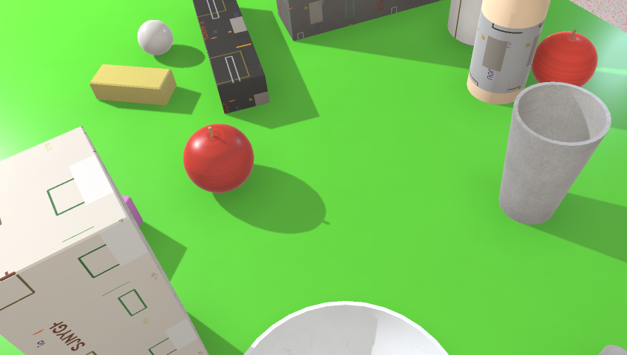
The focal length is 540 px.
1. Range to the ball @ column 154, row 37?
62.1 cm
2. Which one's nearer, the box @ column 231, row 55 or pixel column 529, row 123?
pixel column 529, row 123
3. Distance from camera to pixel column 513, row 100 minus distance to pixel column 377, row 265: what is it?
11.0 cm
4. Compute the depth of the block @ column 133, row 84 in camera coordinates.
57.9 cm
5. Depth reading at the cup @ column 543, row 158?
39.0 cm
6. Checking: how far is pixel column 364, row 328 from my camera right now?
39.1 cm
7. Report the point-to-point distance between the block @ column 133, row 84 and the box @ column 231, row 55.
11.0 cm
